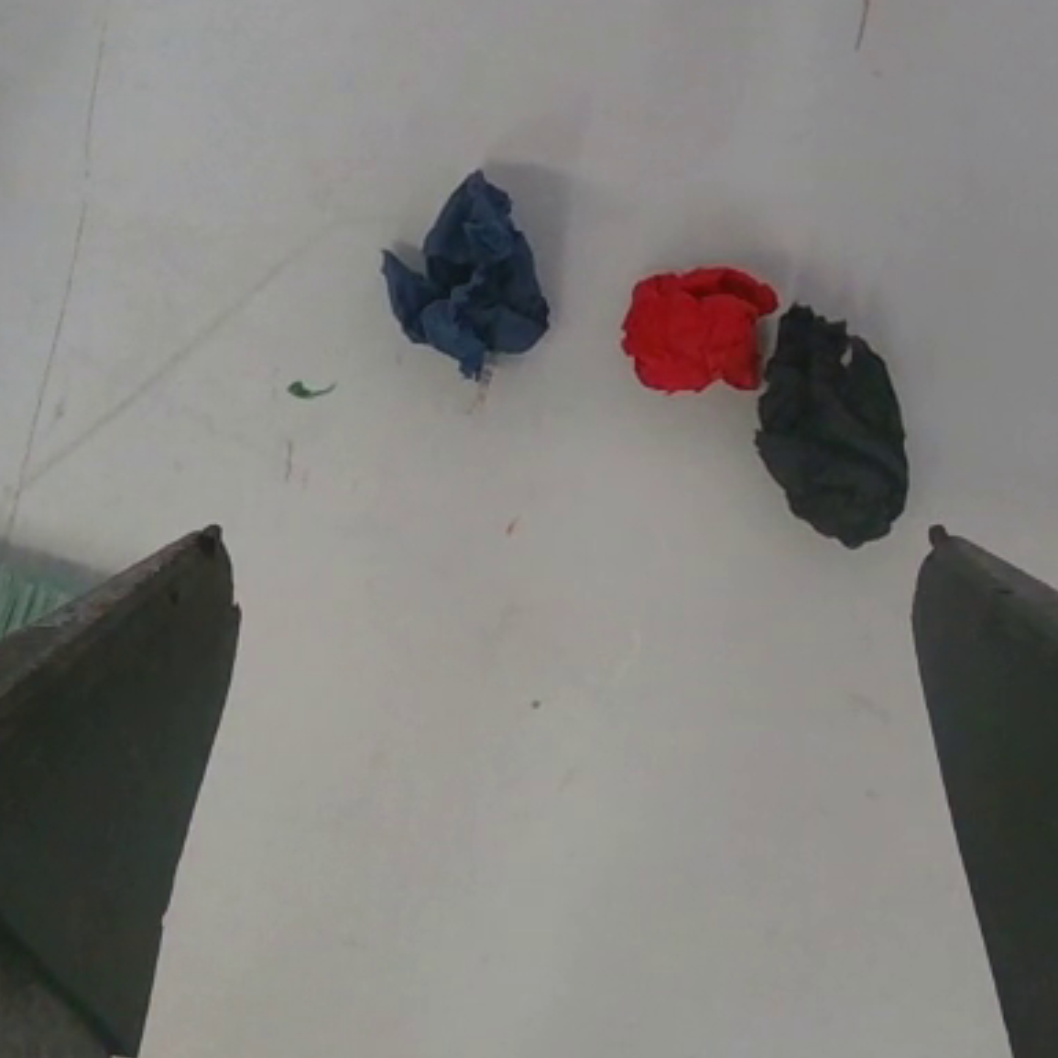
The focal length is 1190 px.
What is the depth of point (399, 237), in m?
0.31
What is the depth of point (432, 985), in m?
0.28
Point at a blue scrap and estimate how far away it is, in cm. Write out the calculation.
Position in the image: (474, 311)
Endpoints: (413, 342), (524, 239)
Apparent size = √((524 − 413)² + (342 − 239)²) = 151 px
True size ≈ 3.6 cm
Distance from the camera = focal length × true size / apparent size = 1190 × 3.6 / 151 = 28.4 cm
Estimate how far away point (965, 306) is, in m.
0.30
